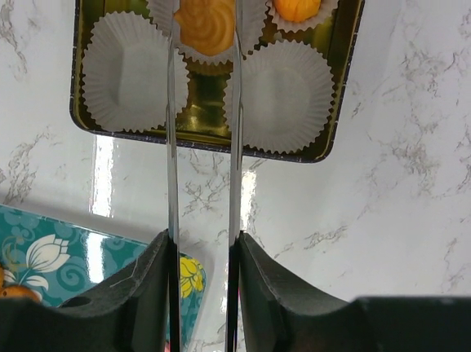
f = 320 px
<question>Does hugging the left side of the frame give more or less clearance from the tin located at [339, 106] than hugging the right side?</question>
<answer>more</answer>
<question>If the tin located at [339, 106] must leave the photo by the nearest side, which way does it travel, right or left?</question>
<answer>right</answer>
